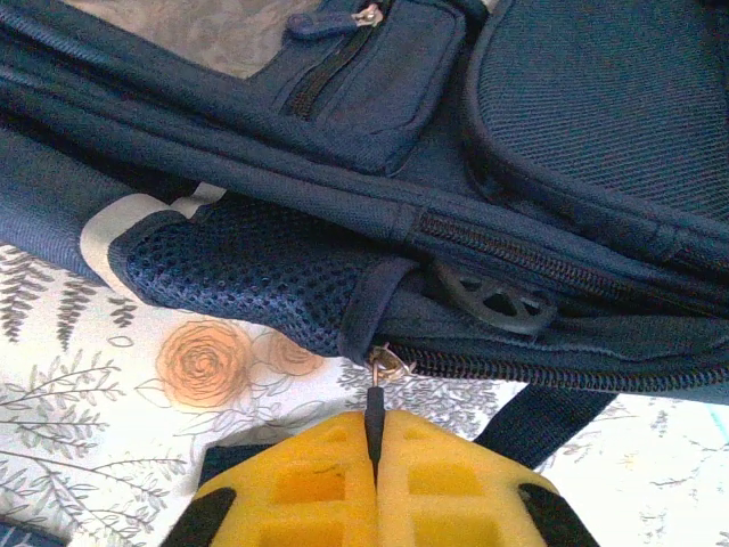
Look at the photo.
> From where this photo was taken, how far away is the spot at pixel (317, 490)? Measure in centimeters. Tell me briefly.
It's roughly 7.4 cm from the lens.
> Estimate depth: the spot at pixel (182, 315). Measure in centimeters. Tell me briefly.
Close to 19.8 cm.
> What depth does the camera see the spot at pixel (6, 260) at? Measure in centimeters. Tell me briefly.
The camera is 18.3 cm from the spot at pixel (6, 260).
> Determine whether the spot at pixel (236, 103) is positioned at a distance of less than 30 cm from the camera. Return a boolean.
true
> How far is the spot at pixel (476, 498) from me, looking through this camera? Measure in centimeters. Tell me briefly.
Maybe 6.1 cm.
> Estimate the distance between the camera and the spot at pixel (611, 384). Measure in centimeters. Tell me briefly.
That's 10.7 cm.
